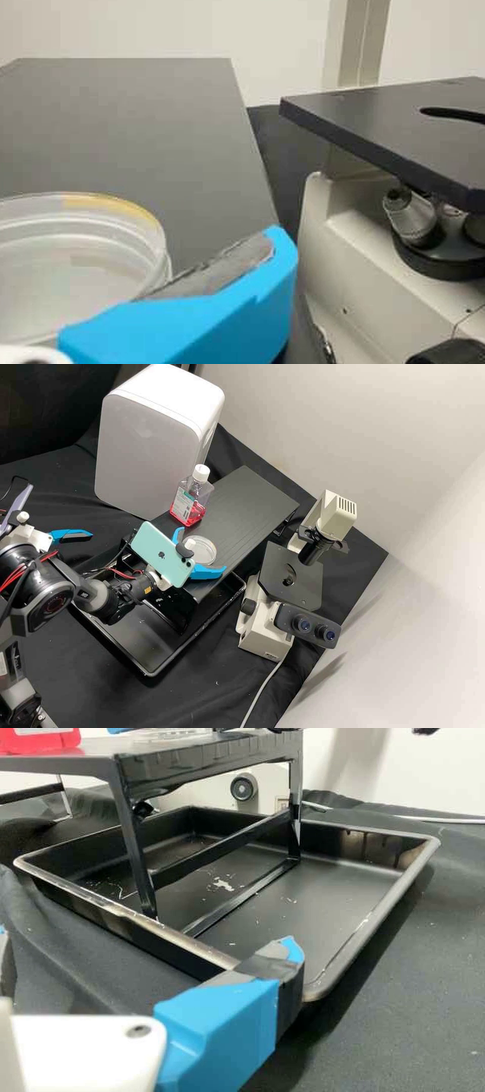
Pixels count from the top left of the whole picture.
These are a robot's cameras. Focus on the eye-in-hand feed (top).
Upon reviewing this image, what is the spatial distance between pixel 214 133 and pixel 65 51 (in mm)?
759

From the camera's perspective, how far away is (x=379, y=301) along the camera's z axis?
0.329 meters

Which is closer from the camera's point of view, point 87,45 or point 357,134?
point 357,134

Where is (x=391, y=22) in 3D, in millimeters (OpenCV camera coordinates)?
(281, -300, 996)

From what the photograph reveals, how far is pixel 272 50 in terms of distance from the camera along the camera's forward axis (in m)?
1.025

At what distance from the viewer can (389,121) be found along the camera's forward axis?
29.8 cm

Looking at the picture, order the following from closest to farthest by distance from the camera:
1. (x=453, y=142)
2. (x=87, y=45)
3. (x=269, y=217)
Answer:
(x=269, y=217) < (x=453, y=142) < (x=87, y=45)

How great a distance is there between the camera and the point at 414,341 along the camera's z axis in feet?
1.001

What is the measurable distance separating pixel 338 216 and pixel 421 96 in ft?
0.323

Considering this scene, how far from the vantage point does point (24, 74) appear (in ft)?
1.659

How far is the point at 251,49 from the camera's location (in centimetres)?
102.1

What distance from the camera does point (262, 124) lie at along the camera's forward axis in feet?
3.053

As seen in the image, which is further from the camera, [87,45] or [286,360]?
[87,45]

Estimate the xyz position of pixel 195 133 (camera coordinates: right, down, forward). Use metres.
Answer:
(-0.032, -0.033, 0.346)

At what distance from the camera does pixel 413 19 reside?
0.993 meters

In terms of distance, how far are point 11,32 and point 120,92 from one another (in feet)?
2.168

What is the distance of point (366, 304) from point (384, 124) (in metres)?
0.122

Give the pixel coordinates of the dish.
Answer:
(15,266)
